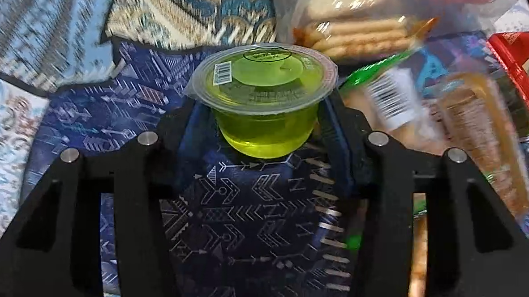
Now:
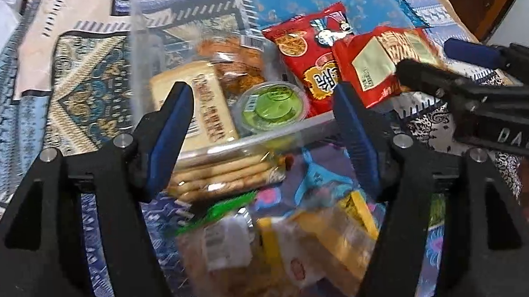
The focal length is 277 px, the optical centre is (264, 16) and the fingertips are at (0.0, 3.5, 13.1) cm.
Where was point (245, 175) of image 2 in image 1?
[391, 36]
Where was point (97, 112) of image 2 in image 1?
out of view
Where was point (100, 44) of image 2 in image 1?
out of view
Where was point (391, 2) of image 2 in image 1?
out of view
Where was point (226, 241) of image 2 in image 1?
[405, 90]
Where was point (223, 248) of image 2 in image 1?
[404, 98]
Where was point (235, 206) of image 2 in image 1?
[392, 63]
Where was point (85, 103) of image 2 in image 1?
out of view
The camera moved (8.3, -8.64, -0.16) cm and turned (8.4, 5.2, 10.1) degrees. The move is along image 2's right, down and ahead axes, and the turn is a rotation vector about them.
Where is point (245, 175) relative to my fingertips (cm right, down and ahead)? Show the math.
In image 1: (391, 36)
Lens distortion: too large to triangulate
Depth by eye ≈ 16.9 cm
Right of the camera ≈ -1.4 cm
Down from the camera ≈ 11.1 cm
From the fingertips = (right, down, depth) - fingertips = (-1.4, 11.1, 16.9) - (0.0, 3.5, 13.1) = (-1.4, 7.6, 3.8) cm
Between the fingers? no
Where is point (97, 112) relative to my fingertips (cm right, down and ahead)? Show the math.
In image 1: out of view, so can't triangulate
Depth by eye ≈ 23.1 cm
Right of the camera ≈ -17.0 cm
Down from the camera ≈ 9.8 cm
From the fingertips = (right, down, depth) - fingertips = (-17.0, 9.8, 23.1) - (0.0, 3.5, 13.1) = (-17.0, 6.3, 10.0) cm
Between the fingers? no
